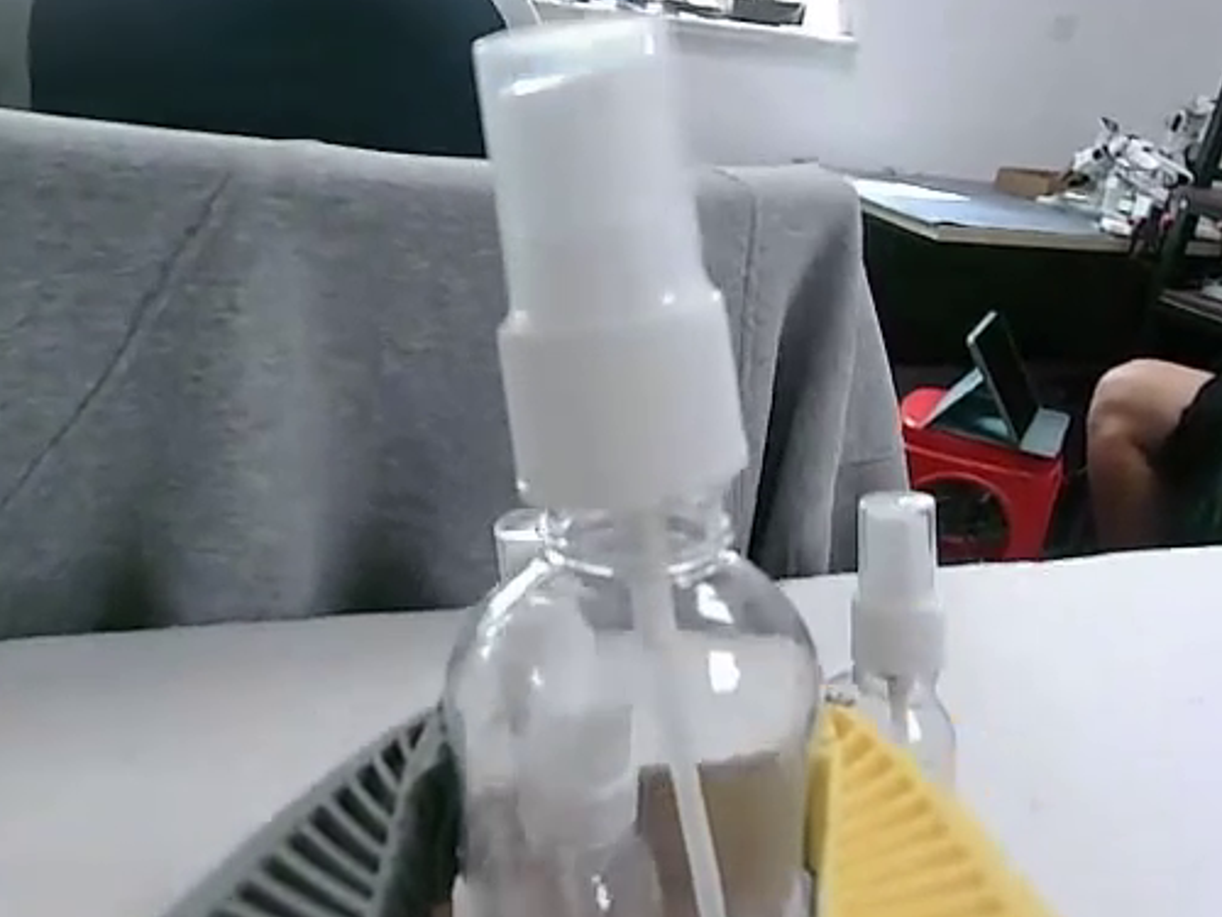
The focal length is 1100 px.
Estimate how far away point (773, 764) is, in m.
0.112
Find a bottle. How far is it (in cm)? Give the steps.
Position in the image: (895, 612)
Opposite edges: (851, 644), (944, 636)
Size in the image = √((944 - 851)² + (644 - 636)²) = 93 px
True size ≈ 2.2 cm
Depth = focal length × true size / size in the image = 1100 × 2.2 / 93 = 26.0 cm
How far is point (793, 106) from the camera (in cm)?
217.1
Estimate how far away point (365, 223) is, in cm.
41.4
